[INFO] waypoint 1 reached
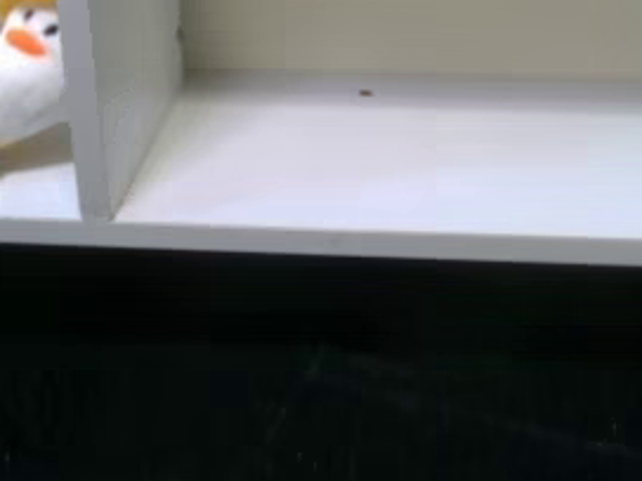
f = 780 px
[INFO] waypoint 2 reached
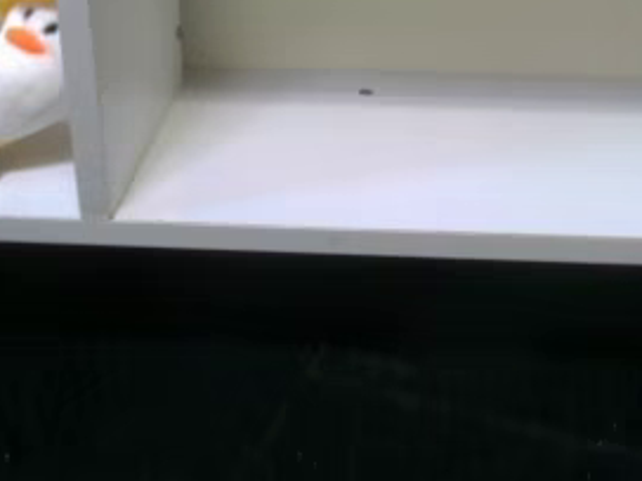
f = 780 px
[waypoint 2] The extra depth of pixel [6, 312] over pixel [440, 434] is 7 centimeters.
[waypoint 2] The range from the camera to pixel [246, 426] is 34 centimeters.
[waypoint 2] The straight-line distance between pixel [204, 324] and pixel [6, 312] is 11 centimeters.
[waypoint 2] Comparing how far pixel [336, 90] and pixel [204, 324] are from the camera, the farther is pixel [336, 90].
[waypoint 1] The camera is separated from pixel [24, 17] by 35 centimeters.
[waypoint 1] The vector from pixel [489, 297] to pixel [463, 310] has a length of 2 centimeters.
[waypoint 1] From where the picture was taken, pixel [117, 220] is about 33 centimeters away.
